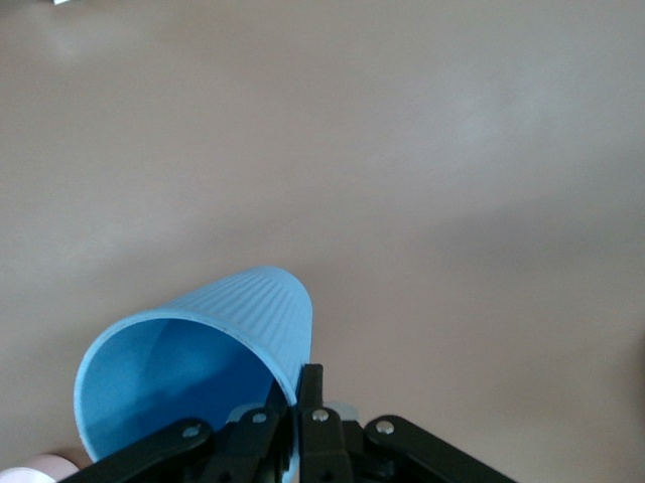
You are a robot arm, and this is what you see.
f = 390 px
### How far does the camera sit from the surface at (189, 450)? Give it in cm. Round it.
10 cm.

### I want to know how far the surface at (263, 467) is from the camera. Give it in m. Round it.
0.10 m.

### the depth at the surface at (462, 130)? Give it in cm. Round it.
47 cm.

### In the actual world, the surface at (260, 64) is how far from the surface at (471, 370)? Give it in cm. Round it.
47 cm.

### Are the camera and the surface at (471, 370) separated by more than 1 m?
No.

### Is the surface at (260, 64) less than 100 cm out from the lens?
Yes.

